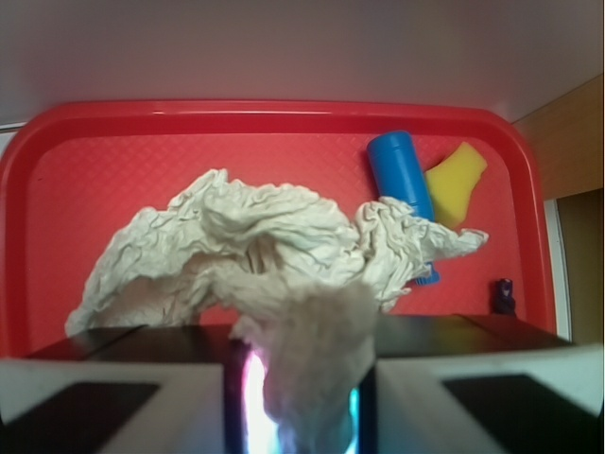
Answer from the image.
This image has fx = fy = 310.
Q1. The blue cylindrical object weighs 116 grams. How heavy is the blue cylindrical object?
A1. 116 grams

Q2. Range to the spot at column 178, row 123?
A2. It's roughly 21.8cm from the lens.

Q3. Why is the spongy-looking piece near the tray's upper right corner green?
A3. That piece is actually yellow, not green.

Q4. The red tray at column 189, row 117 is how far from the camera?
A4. 21.5cm from the camera.

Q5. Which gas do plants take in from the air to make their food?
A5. Carbon dioxide

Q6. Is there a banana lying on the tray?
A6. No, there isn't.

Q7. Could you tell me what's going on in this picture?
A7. A gripper seen from its own camera is holding up a crumpled, off-white piece of cloth or paper over a red tray that also has a blue cylindrical object, a yellow piece and a small dark item on it.

